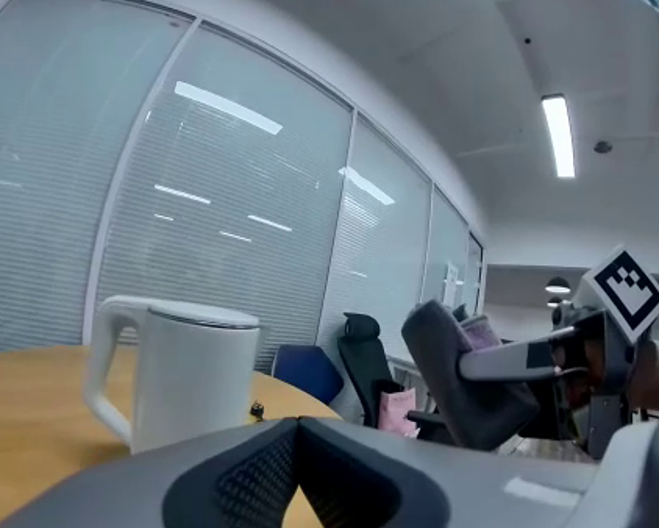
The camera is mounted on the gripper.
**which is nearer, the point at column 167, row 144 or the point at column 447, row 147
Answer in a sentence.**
Checking the point at column 167, row 144 against the point at column 447, row 147, the one with less depth is the point at column 167, row 144.

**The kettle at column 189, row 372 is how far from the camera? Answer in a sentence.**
The camera depth at the kettle at column 189, row 372 is 0.195 m.

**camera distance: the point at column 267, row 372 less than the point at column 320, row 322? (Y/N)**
Y

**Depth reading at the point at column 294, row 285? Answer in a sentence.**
The point at column 294, row 285 is at a depth of 1.210 m.

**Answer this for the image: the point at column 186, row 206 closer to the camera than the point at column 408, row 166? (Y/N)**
Y

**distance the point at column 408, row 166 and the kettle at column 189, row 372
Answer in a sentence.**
The point at column 408, row 166 and the kettle at column 189, row 372 sit about 2.203 m from each other.

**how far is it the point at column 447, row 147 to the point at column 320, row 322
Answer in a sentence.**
A string stretched from the point at column 447, row 147 to the point at column 320, row 322 would measure 2.580 m.

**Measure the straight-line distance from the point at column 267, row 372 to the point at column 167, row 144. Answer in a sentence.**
The Euclidean distance from the point at column 267, row 372 to the point at column 167, row 144 measures 1.158 m.

